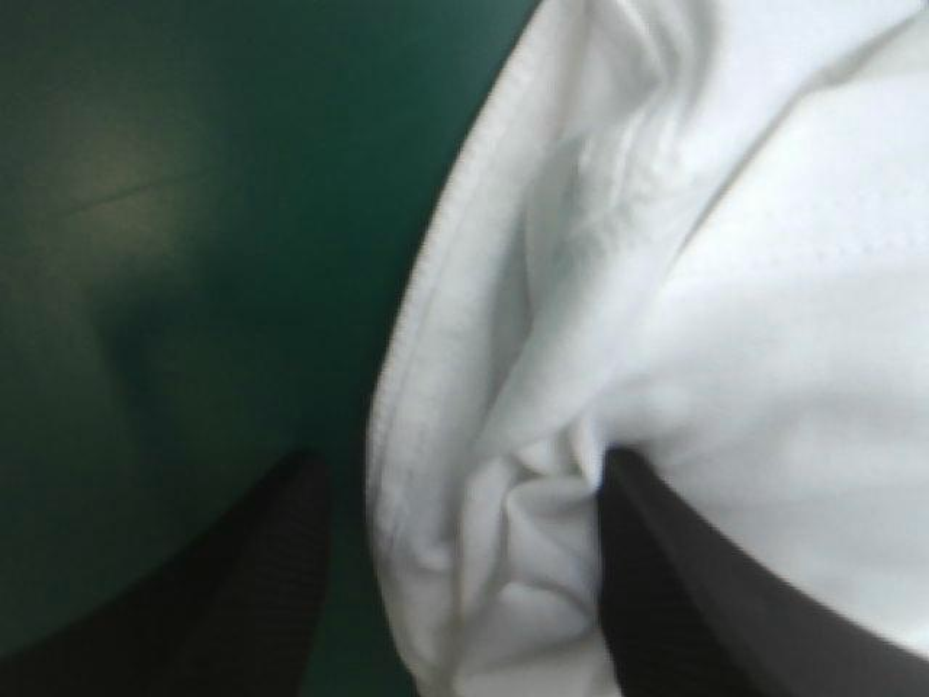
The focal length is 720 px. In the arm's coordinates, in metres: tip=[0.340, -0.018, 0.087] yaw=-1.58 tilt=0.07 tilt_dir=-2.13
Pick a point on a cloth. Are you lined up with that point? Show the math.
Cloth: pixel (672, 265)
Going straight down, the gripper lands at: (468, 501)
Offset right in the image ≈ 0.027 m
Offset up in the image ≈ 0.044 m
Image right, in the arm's axes = (cos(yaw), sin(yaw)) = (cos(-1.58), sin(-1.58)) = (-0.009, -1.000)
Image up, in the arm's axes = (-sin(yaw), cos(yaw)) = (1.000, -0.009)
Move = offset right × image right + offset up × image up = 0.027 × (-0.009, -1.000) + 0.044 × (1.000, -0.009) = (0.044, -0.027) m
New position = tip + move = (0.340, -0.018) + (0.044, -0.027) = (0.384, -0.045) m
Distance to move = √(0.044² + (-0.027)²) = 0.052 m
Lined up (within 0.02 m)? 0.052 ≥ 0.02, so no
